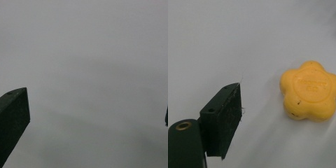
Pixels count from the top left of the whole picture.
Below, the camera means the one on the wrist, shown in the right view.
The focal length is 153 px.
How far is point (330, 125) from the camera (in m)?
0.16
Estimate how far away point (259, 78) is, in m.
0.19
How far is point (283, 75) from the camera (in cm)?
15.8
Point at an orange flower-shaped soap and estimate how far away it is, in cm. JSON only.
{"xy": [310, 91], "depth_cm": 14.6}
